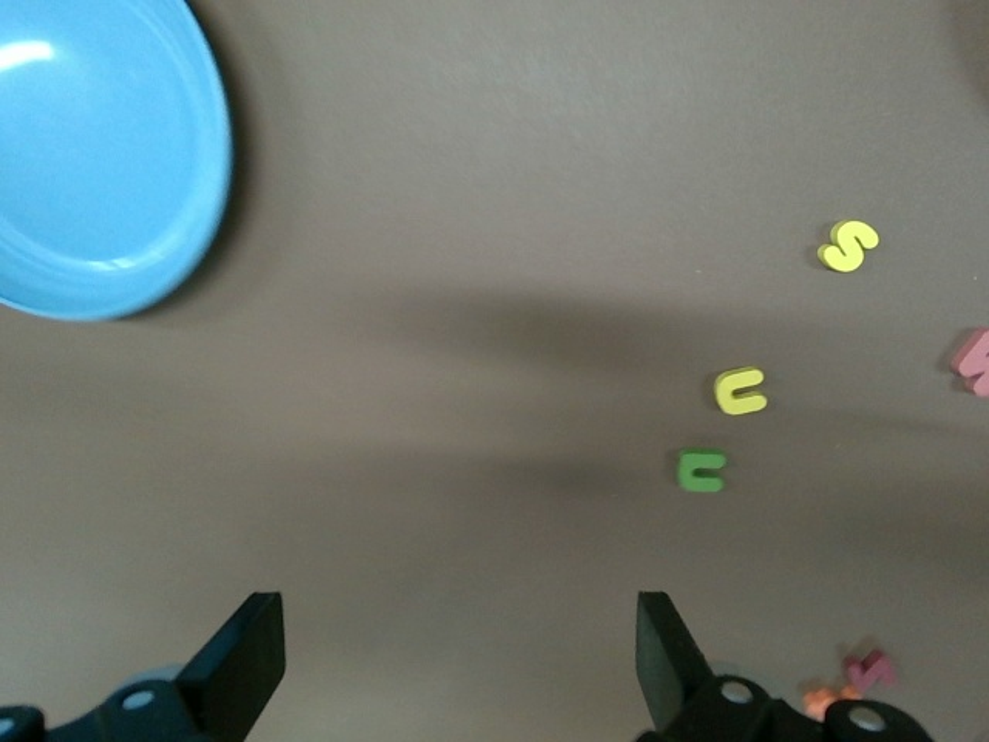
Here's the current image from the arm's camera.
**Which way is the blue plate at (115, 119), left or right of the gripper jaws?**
Left

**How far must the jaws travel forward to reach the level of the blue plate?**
15.6 centimetres

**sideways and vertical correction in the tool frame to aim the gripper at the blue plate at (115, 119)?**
18.7 centimetres left, 18.1 centimetres up

